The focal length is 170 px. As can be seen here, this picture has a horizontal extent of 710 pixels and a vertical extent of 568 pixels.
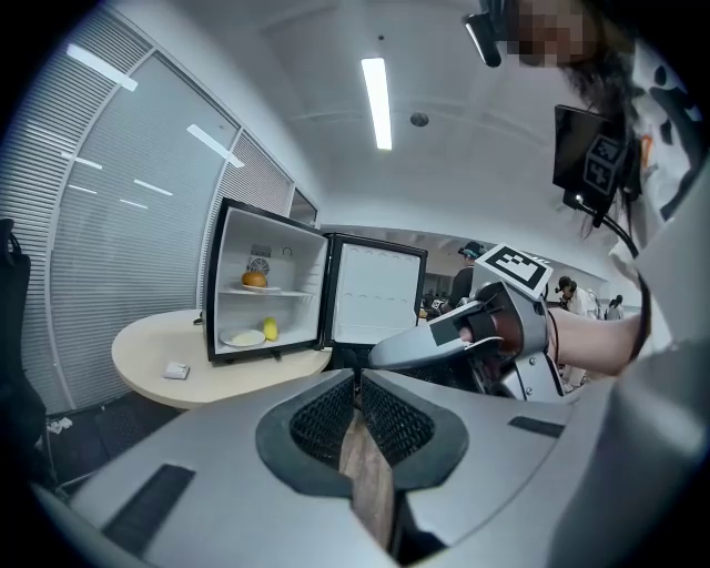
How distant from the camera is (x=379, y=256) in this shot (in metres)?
0.652

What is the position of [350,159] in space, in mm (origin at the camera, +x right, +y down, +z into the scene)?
(-114, -2540, 2907)

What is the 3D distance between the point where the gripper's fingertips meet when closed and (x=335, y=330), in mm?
534

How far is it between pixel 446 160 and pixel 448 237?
1.480m

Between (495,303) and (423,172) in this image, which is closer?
(495,303)

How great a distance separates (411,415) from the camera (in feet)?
0.202

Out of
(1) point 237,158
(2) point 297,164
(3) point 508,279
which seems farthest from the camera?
(2) point 297,164

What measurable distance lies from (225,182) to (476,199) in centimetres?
358.7

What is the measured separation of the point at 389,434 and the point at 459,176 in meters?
3.596

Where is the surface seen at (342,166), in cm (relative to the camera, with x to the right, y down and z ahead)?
(-27.1, -238.8, 296.5)

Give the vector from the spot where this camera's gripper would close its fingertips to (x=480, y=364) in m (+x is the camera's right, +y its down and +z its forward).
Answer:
(0.111, 0.022, 0.018)

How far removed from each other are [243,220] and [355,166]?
326.7 centimetres

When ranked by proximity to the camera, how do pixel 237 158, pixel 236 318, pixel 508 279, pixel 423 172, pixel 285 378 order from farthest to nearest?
pixel 423 172, pixel 237 158, pixel 236 318, pixel 285 378, pixel 508 279

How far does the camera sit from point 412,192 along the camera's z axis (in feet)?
8.770

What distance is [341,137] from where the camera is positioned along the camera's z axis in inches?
93.44

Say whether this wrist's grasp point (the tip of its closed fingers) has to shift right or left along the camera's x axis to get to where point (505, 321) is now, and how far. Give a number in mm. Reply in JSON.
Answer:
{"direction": "right", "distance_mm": 112}

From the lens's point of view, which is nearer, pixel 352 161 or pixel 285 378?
pixel 285 378

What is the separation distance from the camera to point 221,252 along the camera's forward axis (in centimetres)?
36.7

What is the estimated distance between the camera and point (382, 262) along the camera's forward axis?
2.143 ft

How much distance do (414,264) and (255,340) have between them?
65.0 cm

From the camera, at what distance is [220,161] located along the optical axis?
101.0cm

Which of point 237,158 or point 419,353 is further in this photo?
point 237,158

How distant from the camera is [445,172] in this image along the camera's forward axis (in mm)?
2464

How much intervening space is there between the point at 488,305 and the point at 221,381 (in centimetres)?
54.6

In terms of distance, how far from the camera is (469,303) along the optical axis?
11.8 cm

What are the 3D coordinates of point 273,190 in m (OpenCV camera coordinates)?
(-1.022, -1.181, 1.798)

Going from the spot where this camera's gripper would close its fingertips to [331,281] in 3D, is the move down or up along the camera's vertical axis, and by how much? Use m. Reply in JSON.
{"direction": "up", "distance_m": 0.067}
